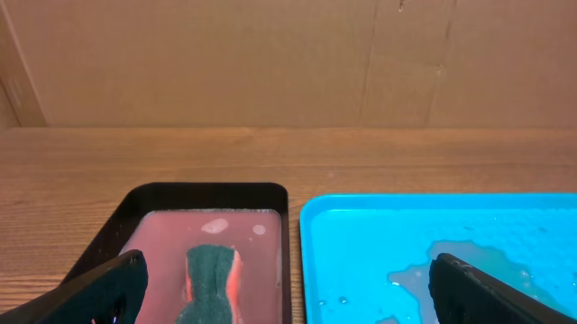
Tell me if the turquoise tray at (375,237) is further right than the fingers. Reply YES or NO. YES
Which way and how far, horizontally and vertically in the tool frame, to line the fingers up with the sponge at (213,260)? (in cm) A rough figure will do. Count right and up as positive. -7, -13
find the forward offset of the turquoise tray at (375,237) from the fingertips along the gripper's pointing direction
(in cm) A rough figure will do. 19
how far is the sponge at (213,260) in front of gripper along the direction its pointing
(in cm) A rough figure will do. 13
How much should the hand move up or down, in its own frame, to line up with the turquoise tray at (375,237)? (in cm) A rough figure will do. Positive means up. -15
